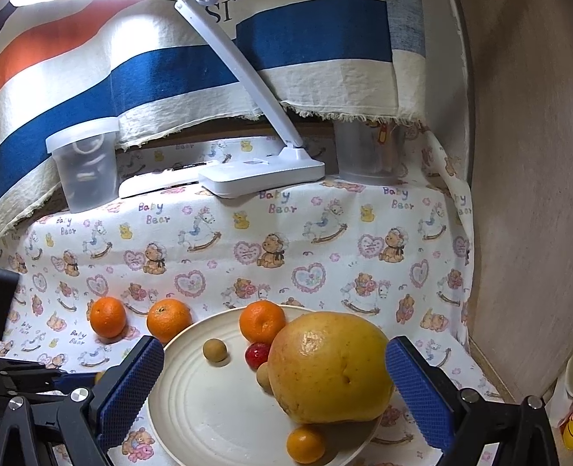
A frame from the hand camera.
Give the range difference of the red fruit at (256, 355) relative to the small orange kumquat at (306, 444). 3.4 inches
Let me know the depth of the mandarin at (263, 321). 9.4 inches
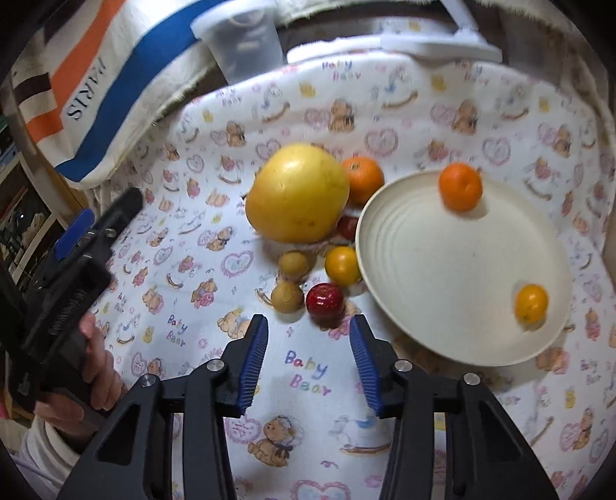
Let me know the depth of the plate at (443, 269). 6.4 inches
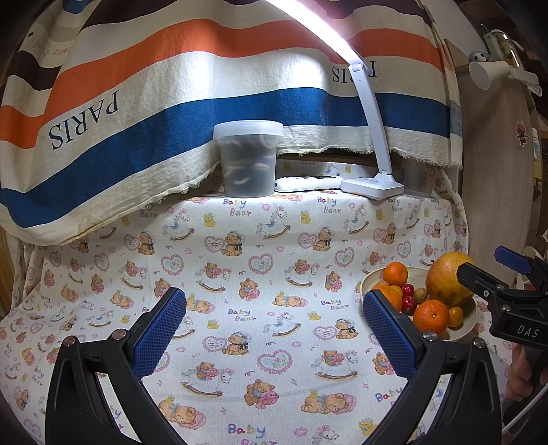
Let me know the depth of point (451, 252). 8.5 inches
